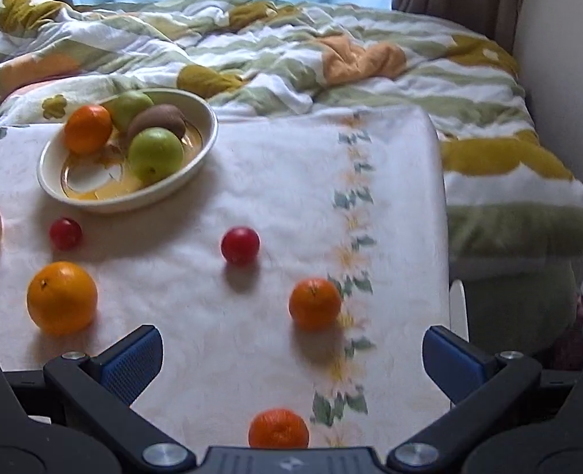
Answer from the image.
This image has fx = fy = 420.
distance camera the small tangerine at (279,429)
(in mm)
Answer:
226 millimetres.
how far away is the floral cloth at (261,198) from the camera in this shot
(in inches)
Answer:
15.3 inches.
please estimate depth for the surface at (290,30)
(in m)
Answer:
1.029 metres.
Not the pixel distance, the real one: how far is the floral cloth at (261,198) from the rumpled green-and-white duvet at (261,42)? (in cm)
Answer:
76.7 centimetres.
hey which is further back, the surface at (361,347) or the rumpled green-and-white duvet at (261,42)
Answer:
The rumpled green-and-white duvet at (261,42).
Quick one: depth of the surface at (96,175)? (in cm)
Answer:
40.8 centimetres.
